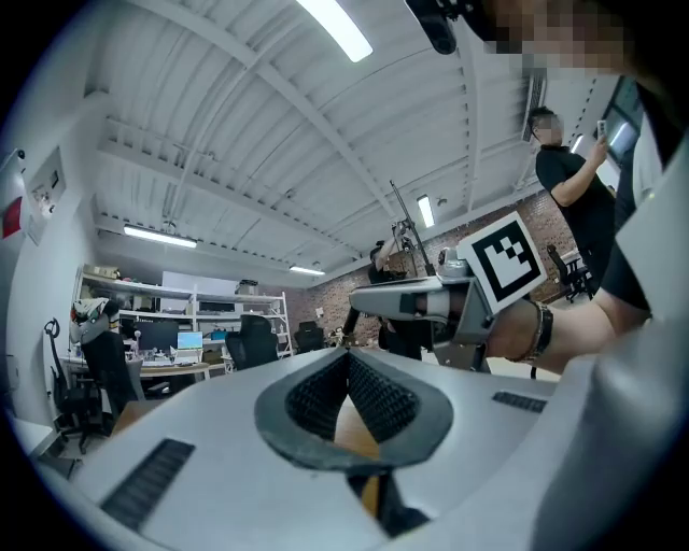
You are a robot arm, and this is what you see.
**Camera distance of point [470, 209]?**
~3.53 m

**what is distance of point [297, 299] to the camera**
~5.10 m

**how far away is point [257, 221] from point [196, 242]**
~1.09 m

